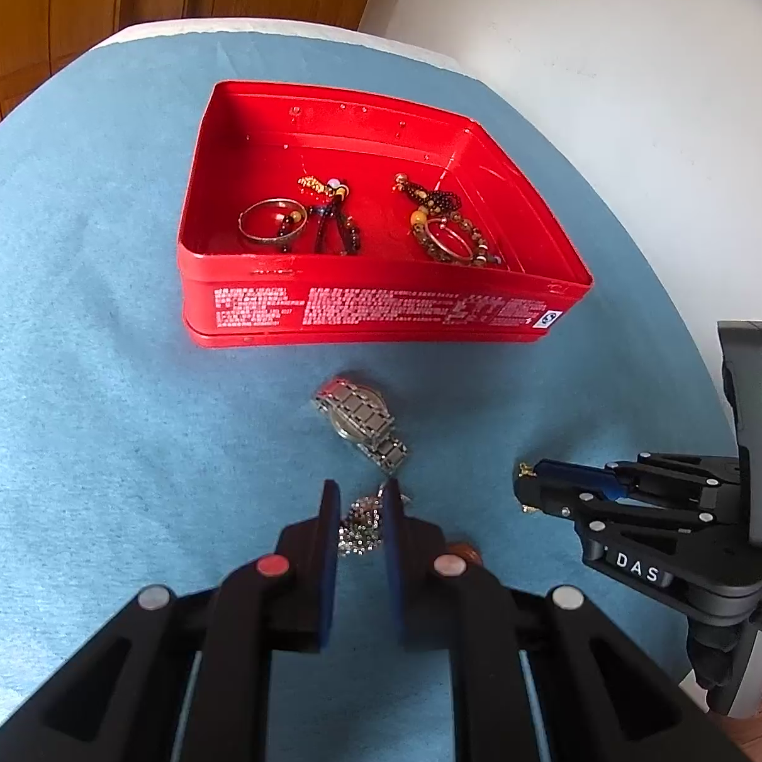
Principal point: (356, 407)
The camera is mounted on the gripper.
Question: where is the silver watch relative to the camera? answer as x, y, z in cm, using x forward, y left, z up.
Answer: (18.5, -0.1, -0.8)

